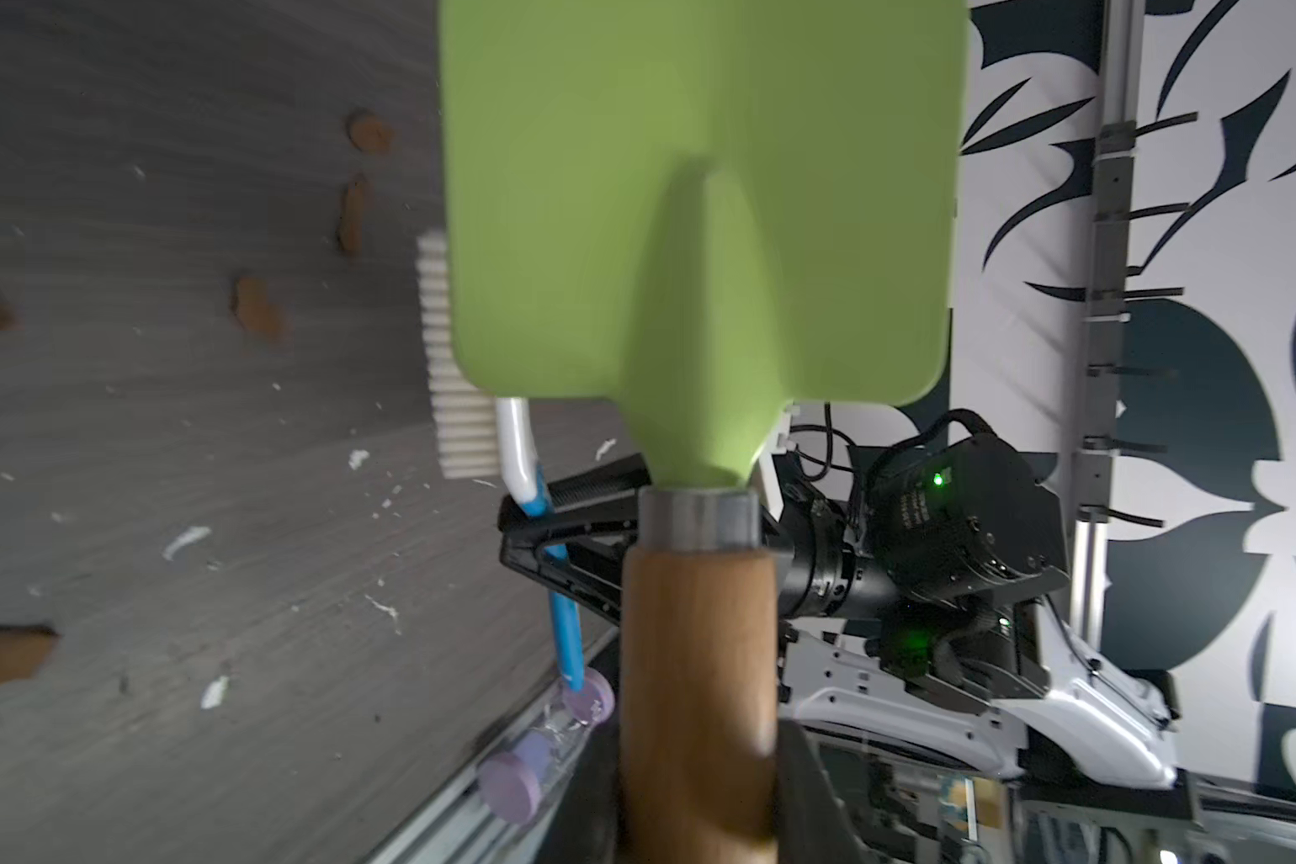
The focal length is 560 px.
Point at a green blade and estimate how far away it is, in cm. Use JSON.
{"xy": [702, 116], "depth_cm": 7.2}
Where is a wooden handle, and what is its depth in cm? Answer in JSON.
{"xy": [713, 807], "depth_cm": 6.7}
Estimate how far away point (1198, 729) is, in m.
0.65
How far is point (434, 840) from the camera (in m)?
0.33
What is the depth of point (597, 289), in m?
0.07
